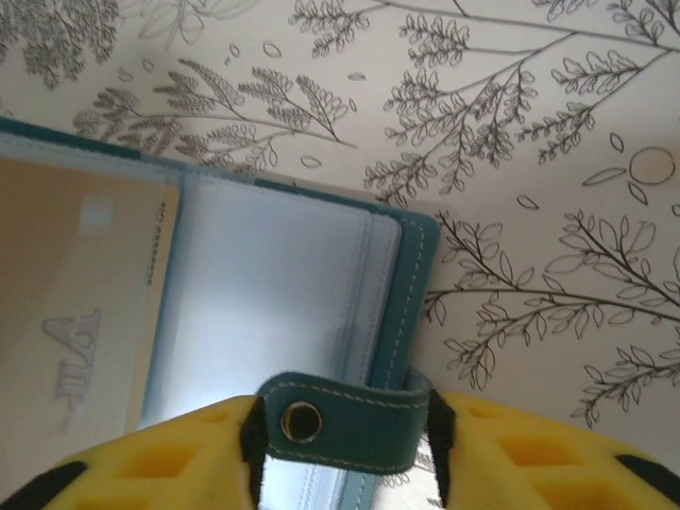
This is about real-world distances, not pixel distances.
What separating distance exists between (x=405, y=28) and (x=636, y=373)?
0.349 ft

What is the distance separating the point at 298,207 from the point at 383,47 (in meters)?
0.051

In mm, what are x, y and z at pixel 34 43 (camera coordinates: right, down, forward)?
(-119, -81, 158)

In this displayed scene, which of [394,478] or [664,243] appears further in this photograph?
[394,478]

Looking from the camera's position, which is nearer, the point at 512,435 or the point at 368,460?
the point at 512,435

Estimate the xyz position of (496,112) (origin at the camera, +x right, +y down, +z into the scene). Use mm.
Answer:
(40, -37, 106)

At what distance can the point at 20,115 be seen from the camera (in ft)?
0.532

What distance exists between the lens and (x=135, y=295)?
11.7 centimetres

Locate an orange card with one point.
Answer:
[74,319]

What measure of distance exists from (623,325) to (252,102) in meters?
0.120

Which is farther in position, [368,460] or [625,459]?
[368,460]

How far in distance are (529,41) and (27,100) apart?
18.0 cm

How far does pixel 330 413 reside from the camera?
0.088 meters

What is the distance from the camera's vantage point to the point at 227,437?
0.228 ft

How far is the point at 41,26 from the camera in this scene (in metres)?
0.156

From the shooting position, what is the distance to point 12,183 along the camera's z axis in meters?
0.087

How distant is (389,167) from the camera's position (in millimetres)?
116

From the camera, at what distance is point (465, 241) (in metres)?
0.110
